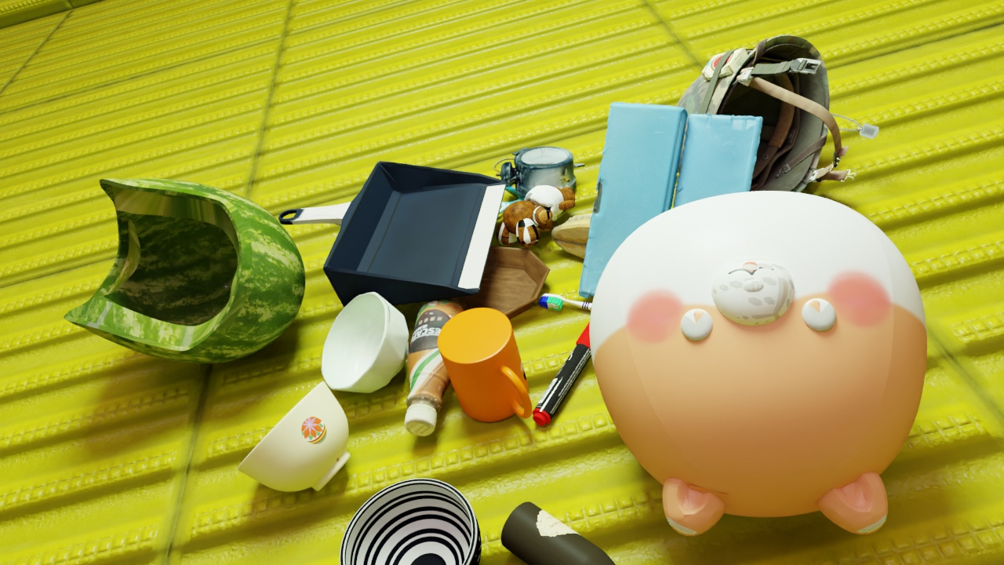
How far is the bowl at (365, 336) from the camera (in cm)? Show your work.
Opposite edges: (365, 293), (365, 392)
Physical size: about 11.5 cm
Size in pixels = 392 - 293 = 99 px
Focal length: about 720 px
Distance from the camera = focal length * physical size / size in pixels = 720 * 11.5 / 99 = 83.6 cm
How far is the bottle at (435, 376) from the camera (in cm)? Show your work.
Opposite edges: (440, 300), (415, 436)
Physical size: about 15.3 cm
Size in pixels = sqrt((440 - 415)^2 + (436 - 300)^2) = 138 px
Distance from the camera = focal length * physical size / size in pixels = 720 * 15.3 / 138 = 79.8 cm
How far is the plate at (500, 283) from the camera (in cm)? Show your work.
Opposite edges: (455, 301), (548, 267)
Physical size: about 12.3 cm
Size in pixels = sqrt((548 - 455)^2 + (301 - 267)^2) = 99 px
Distance from the camera = focal length * physical size / size in pixels = 720 * 12.3 / 99 = 89.5 cm
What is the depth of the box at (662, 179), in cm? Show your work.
Opposite edges: (621, 102), (588, 297)
Physical size: about 22.6 cm
Size in pixels = sqrt((621 - 588)^2 + (297 - 102)^2) = 198 px
Distance from the camera = focal length * physical size / size in pixels = 720 * 22.6 / 198 = 82.2 cm
